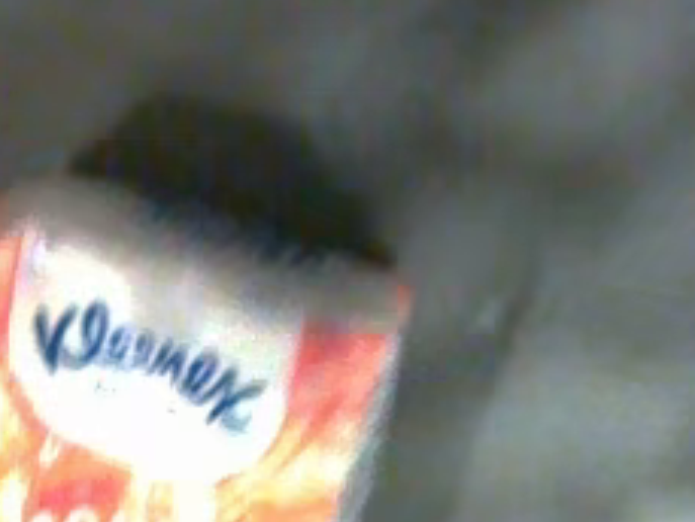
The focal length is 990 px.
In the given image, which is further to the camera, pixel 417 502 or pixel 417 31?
pixel 417 502

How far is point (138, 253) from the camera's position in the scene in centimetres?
11.5

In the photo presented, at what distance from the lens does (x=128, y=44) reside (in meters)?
0.133

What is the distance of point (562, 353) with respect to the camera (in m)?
0.139

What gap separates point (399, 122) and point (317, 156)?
0.040 ft

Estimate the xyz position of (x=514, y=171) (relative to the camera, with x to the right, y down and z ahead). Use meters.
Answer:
(0.022, -0.012, 0.132)

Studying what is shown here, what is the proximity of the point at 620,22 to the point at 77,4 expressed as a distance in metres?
0.073

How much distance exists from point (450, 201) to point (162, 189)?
0.040 metres

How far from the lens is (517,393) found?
14.2 cm

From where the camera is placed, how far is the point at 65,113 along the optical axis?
0.450 feet

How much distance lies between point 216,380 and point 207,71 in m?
0.044

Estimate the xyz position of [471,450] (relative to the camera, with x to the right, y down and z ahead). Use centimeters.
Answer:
(1.8, 2.7, 14.6)

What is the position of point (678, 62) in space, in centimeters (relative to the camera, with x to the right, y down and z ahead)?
(4.2, -2.5, 12.5)

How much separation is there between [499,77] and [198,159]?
0.140 ft

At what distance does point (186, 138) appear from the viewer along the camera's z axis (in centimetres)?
13.6

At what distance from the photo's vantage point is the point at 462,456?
14.6cm

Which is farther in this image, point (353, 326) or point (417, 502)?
point (417, 502)

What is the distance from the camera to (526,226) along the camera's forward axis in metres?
0.134

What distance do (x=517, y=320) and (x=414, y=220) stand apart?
0.020 meters

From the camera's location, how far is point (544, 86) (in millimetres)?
128
